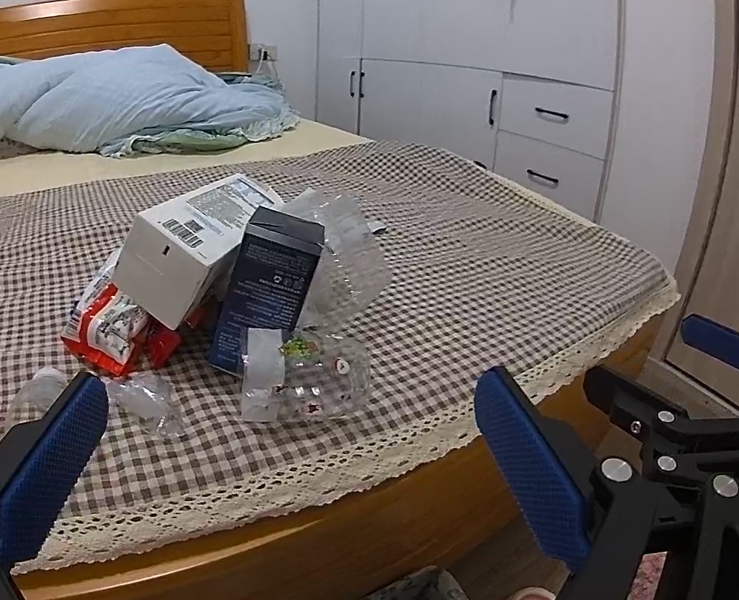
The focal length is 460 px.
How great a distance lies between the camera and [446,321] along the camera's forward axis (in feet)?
1.626

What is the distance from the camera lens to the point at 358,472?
1.046 feet

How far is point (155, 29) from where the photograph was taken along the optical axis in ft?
5.394

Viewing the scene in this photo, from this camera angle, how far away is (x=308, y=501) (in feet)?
0.961

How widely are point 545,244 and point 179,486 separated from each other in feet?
2.115

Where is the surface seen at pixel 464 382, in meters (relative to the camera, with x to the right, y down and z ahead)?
(0.088, 0.076, 0.408)

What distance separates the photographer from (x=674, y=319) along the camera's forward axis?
111.3 centimetres

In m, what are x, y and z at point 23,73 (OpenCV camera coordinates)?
(-1.134, -0.741, 1.051)

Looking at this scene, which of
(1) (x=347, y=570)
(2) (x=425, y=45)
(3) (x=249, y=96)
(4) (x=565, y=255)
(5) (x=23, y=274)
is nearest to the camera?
(1) (x=347, y=570)

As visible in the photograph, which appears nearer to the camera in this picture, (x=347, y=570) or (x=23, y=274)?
(x=347, y=570)

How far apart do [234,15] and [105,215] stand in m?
1.714

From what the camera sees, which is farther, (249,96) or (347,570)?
(249,96)

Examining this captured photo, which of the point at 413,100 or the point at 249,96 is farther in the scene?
the point at 413,100

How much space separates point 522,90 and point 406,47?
2.064 ft

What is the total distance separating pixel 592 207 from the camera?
1.253 m

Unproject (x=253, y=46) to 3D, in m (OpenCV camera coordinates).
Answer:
(-0.553, -1.278, 1.997)

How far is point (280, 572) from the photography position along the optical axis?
306 millimetres

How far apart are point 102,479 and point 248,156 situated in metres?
1.000

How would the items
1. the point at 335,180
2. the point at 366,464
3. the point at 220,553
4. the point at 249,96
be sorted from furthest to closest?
the point at 249,96
the point at 335,180
the point at 366,464
the point at 220,553

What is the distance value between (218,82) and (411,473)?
1583mm

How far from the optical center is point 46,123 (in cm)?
105.8

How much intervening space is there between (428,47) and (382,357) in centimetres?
156.9

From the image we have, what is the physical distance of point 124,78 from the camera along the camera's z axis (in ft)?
3.538
